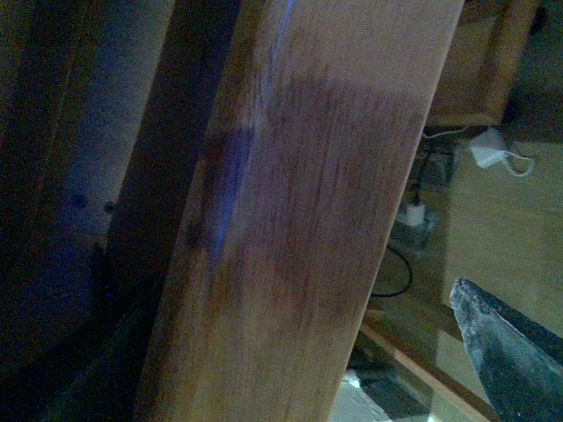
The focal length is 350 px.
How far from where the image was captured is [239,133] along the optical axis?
0.067 m

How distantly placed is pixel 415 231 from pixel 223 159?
0.825 m

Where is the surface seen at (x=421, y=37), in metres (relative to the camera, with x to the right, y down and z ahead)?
(0.030, -0.038, 0.074)

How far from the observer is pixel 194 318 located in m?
0.070

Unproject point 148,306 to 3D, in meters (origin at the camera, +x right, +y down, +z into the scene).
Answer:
(-0.031, 0.021, 0.082)

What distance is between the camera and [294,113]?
69 mm

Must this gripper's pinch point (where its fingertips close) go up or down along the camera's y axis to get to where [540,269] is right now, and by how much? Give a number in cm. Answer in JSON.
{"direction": "down", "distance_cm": 7.0}

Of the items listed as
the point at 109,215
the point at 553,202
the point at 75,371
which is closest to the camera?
the point at 75,371

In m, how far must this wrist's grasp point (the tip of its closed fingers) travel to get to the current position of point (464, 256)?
0.713

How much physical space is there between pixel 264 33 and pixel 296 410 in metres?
0.080

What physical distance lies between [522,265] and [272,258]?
0.704 meters

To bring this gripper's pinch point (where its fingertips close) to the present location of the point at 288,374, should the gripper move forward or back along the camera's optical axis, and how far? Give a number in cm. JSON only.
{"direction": "back", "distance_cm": 2.4}

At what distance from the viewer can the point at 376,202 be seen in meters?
0.077

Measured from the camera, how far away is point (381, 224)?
0.256 ft

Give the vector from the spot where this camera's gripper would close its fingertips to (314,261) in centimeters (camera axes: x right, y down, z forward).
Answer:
(-0.2, -1.2, -2.6)

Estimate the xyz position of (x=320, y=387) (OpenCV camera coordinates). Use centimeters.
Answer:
(0.9, 4.0, 8.1)

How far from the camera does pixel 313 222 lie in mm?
74

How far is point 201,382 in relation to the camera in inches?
2.84

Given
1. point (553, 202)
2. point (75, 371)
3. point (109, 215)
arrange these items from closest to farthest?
1. point (75, 371)
2. point (109, 215)
3. point (553, 202)

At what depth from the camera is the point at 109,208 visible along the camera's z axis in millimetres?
297

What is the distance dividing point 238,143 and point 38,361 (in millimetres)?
55

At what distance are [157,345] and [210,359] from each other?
11 millimetres

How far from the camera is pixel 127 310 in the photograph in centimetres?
7.8

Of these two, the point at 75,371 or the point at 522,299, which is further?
the point at 522,299

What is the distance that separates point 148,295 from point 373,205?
0.057 metres

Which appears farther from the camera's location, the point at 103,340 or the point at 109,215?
the point at 109,215

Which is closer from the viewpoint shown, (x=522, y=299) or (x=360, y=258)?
(x=360, y=258)
